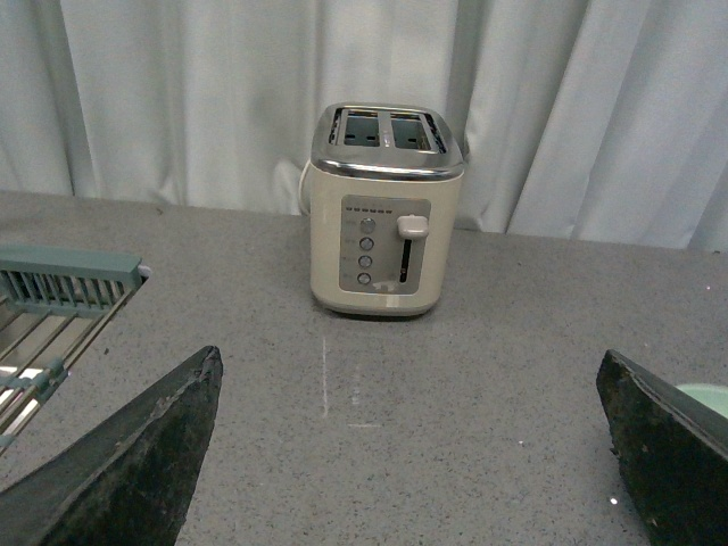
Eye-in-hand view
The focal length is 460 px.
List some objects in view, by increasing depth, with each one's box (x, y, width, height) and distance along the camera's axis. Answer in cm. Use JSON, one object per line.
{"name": "cream toaster", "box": [305, 104, 159, 211], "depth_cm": 41.7}
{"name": "white curtain", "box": [0, 0, 728, 250], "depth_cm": 60.0}
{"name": "green dish rack", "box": [0, 245, 143, 210], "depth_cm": 61.7}

